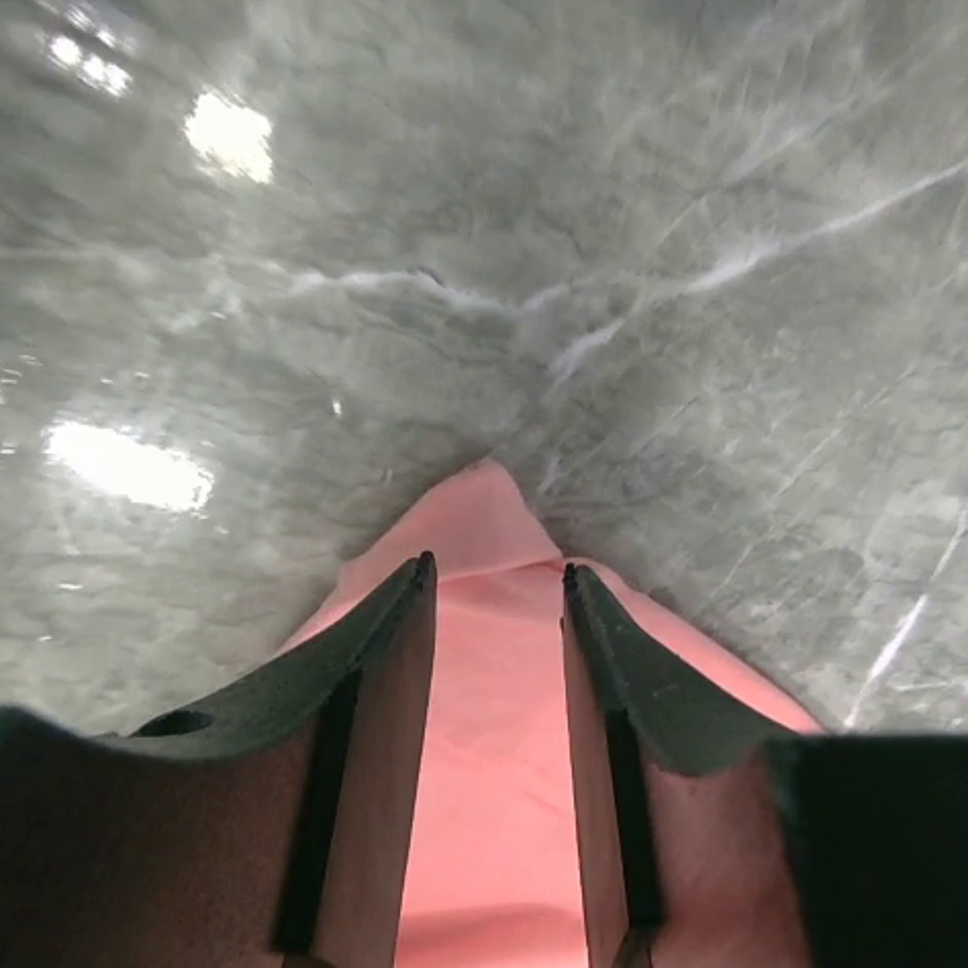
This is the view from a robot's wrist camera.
Prompt: Is the bare marble at (793, 282) positioned on the right of my jaws? Return a boolean.
Response: true

Prompt: The pink cloth at (495, 897) is the goal: which vertical direction on screen gets the bare marble at (793, 282) there?
Response: down

Prompt: Where the pink cloth at (495, 897) is the reference, is the bare marble at (793, 282) right or left of it in the photo?
Response: right

Prompt: In the direction the gripper is pointing, would moving 4.4 inches leave the fingertips short of the bare marble at (793, 282)? Return a boolean.
Response: false

